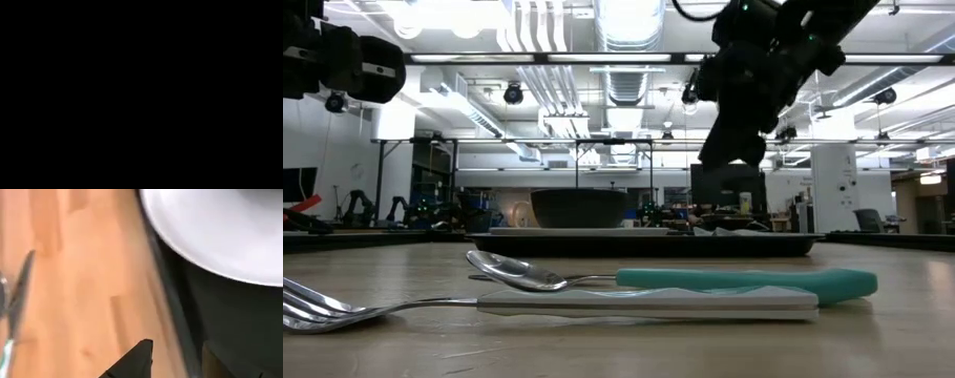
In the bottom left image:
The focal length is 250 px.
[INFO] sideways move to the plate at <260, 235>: Right 77 mm
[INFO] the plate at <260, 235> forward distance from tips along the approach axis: 132 mm
